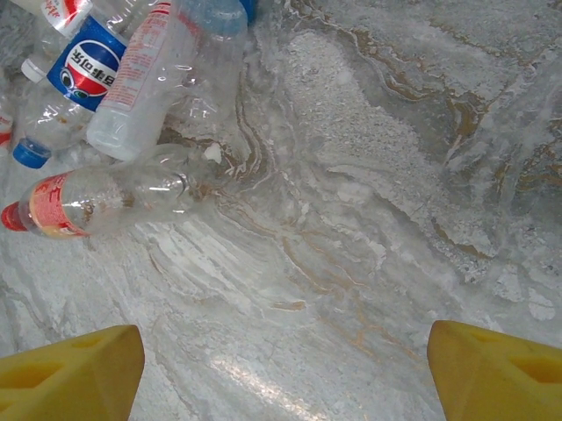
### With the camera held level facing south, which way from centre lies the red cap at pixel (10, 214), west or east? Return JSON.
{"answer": "east"}

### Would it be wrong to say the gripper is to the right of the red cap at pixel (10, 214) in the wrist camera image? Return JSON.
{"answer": "no"}

